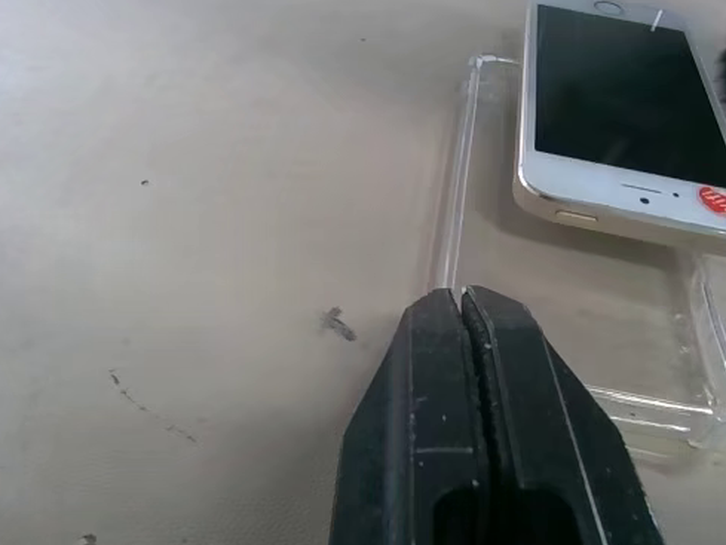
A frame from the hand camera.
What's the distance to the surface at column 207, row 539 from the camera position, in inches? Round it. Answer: Around 3in
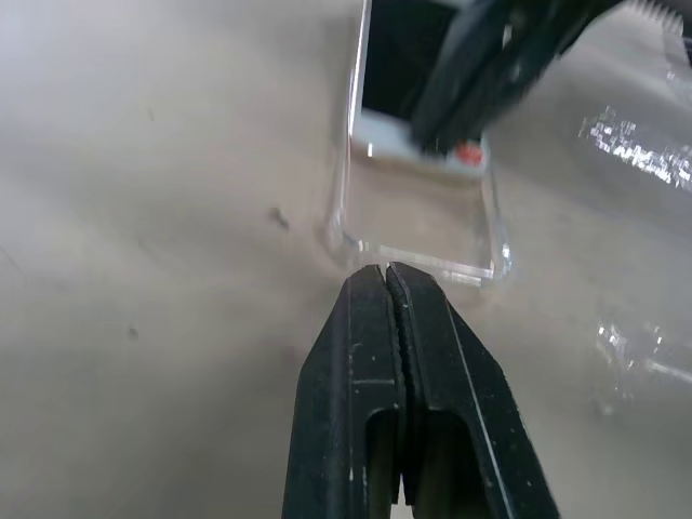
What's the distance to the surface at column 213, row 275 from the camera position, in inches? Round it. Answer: Around 4in
